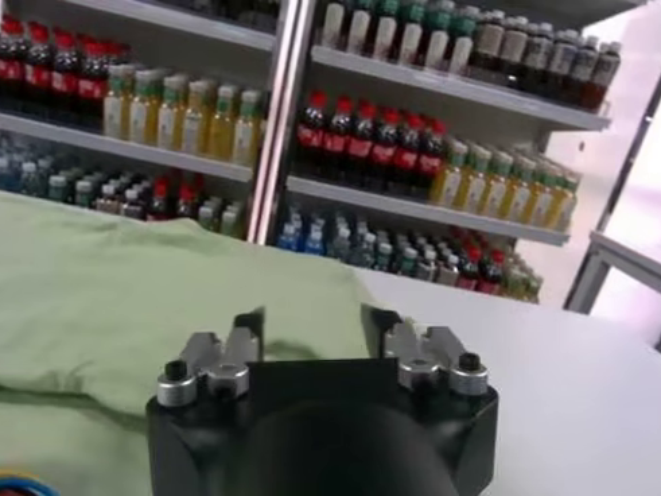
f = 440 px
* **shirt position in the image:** (63, 297)
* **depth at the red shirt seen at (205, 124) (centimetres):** red shirt not visible
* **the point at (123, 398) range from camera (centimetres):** 23.9
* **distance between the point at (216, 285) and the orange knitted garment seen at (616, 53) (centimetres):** not in view
